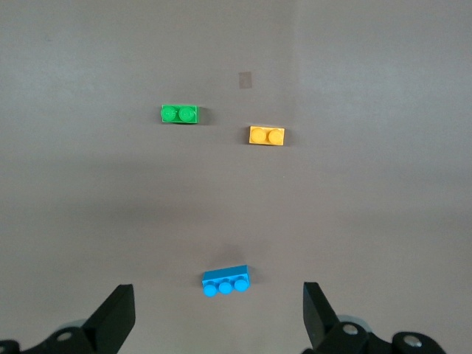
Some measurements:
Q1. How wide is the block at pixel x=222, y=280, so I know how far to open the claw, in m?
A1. Around 0.054 meters

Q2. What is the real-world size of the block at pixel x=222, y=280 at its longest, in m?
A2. Around 0.097 meters

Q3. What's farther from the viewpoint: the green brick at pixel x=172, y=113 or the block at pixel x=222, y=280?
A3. The block

